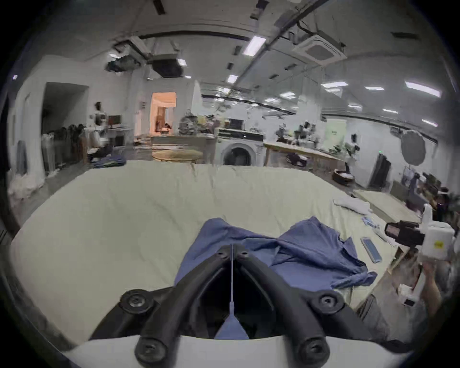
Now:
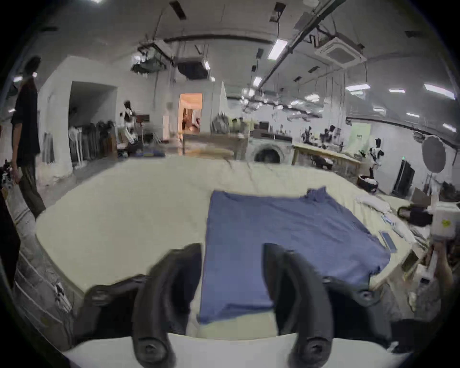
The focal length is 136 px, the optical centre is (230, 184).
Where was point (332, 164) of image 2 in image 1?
[307, 160]
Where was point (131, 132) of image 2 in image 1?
[101, 135]
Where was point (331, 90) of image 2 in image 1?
[307, 87]
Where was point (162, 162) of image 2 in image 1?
[121, 172]
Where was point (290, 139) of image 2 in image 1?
[260, 137]
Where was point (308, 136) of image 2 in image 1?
[282, 133]
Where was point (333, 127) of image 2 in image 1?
[307, 124]
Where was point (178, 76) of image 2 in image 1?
[152, 74]
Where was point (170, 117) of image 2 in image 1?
[142, 118]
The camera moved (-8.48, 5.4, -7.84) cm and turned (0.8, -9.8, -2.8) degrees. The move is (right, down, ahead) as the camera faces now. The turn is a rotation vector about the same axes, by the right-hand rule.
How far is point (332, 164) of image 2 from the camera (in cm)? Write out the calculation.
Match in image 1: (307, 160)
Lens distortion: too large to triangulate
Depth by eye ≈ 388.4 cm
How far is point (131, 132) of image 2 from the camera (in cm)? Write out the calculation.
Match in image 1: (101, 135)
Lens distortion: too large to triangulate
Depth by eye ≈ 295.0 cm
